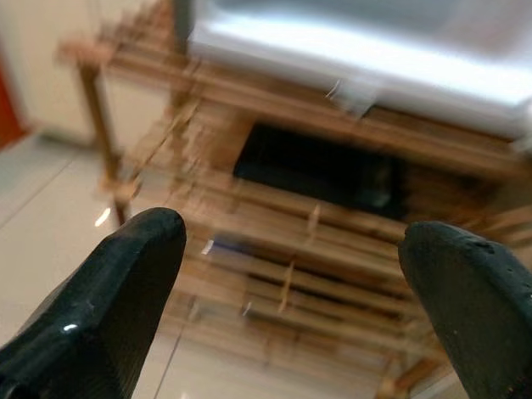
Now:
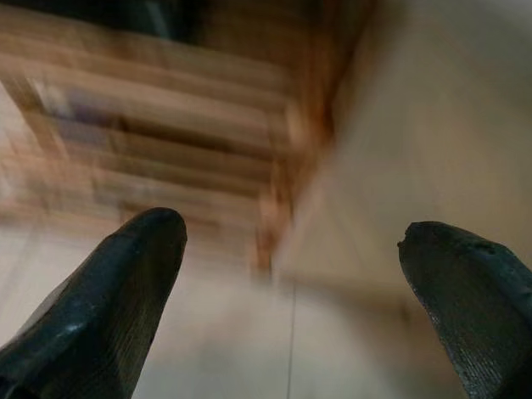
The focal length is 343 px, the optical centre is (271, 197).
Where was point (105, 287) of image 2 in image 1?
on the gripper
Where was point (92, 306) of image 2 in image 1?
on the gripper
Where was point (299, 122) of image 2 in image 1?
hidden
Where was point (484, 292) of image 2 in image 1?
on the gripper
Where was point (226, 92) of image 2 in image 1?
hidden
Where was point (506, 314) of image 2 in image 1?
on the gripper
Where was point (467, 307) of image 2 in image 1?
on the gripper
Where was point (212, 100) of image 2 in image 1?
hidden
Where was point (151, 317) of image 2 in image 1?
on the gripper
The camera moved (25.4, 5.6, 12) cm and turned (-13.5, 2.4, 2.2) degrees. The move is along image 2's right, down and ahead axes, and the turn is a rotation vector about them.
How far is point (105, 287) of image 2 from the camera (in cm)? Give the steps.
In image 1: it moves with the camera, so can't triangulate
Depth by eye: about 6.1 cm
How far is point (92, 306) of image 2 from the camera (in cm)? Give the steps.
In image 1: it moves with the camera, so can't triangulate
Depth by eye: about 5.7 cm
